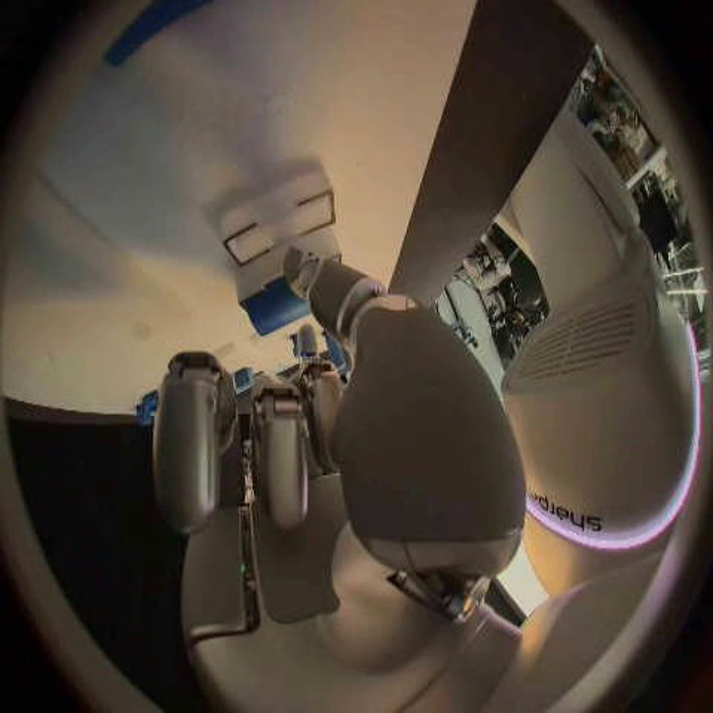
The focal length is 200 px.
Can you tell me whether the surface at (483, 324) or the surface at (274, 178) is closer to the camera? The surface at (274, 178)
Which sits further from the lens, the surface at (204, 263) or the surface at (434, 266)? The surface at (434, 266)
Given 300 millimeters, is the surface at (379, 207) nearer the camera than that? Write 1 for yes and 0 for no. 1
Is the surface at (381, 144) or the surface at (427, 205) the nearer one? The surface at (381, 144)
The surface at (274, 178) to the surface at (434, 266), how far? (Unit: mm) 217 millimeters
